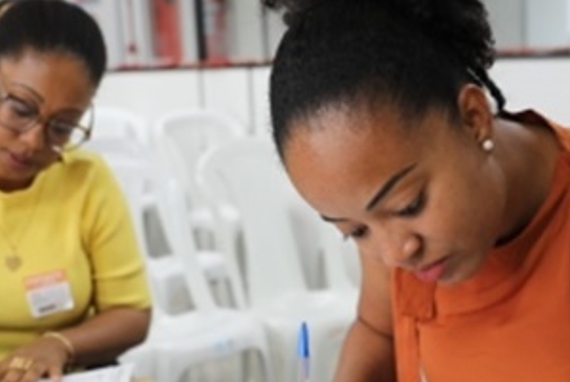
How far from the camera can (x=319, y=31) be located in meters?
0.98

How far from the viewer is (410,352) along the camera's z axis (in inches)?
46.9

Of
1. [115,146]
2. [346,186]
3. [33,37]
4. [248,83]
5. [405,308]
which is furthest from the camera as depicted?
[248,83]

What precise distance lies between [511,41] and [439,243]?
7272mm

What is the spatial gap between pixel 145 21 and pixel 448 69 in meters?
9.76

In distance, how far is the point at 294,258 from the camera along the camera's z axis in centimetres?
325

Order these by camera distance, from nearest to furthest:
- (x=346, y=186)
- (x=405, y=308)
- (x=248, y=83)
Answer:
1. (x=346, y=186)
2. (x=405, y=308)
3. (x=248, y=83)

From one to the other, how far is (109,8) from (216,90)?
208 inches

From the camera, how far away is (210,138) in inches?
196

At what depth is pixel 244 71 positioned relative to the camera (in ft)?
18.7

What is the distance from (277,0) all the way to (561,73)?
3.12m

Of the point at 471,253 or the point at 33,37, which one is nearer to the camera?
the point at 471,253

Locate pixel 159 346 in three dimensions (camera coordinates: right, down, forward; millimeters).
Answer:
(-381, 471, 2748)

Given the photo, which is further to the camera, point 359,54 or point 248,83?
point 248,83

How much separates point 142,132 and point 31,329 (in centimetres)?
354

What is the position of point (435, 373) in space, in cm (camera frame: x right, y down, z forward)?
(19, 23, 116)

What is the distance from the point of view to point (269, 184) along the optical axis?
3297mm

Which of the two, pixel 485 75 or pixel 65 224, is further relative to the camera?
pixel 65 224

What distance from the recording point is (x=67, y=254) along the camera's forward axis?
5.81ft

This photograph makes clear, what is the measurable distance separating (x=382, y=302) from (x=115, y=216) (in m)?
0.74

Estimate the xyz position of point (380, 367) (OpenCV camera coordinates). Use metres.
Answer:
(0.14, 0.26, 1.31)

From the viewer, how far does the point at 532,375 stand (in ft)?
3.45

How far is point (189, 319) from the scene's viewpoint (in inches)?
118
